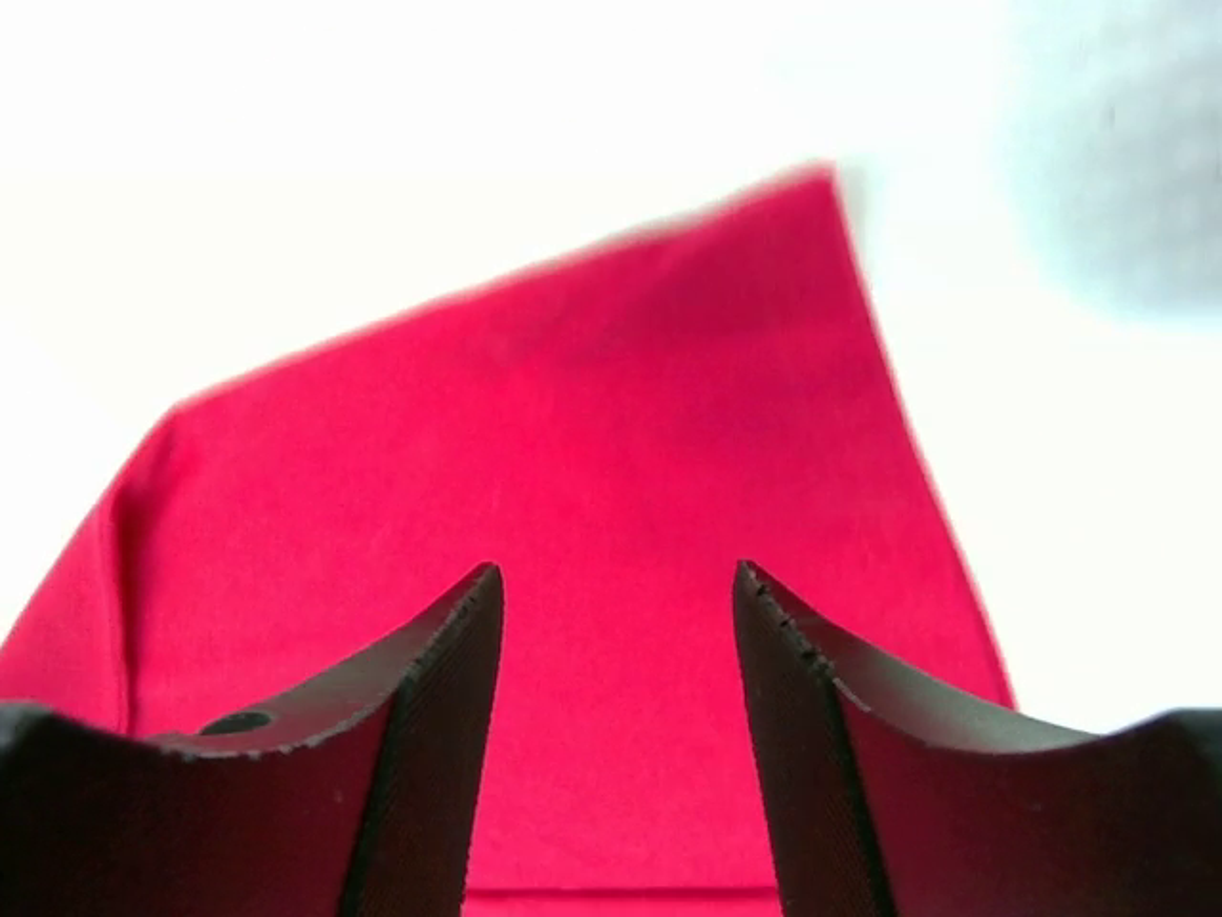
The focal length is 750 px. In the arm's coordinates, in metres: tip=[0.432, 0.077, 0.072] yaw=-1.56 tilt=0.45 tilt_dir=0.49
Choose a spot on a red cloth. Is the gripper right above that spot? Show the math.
Red cloth: pixel (646, 411)
Spot straight below the gripper: (671, 433)
Offset right in the picture ≈ -0.006 m
Offset up in the picture ≈ 0.005 m
Picture right, in the arm's axes = (cos(yaw), sin(yaw)) = (cos(-1.56), sin(-1.56)) = (0.011, -1.000)
Picture up, in the arm's axes = (-sin(yaw), cos(yaw)) = (1.000, 0.011)
Move = offset right × picture right + offset up × picture up = -0.006 × (0.011, -1.000) + 0.005 × (1.000, 0.011) = (0.005, 0.006) m
Goal = tip + move = (0.432, 0.077) + (0.005, 0.006) = (0.437, 0.083) m
Length of the move = √(0.005² + 0.006²) = 0.008 m
Lined up (within 0.02 m)? 0.008 < 0.02, so yes
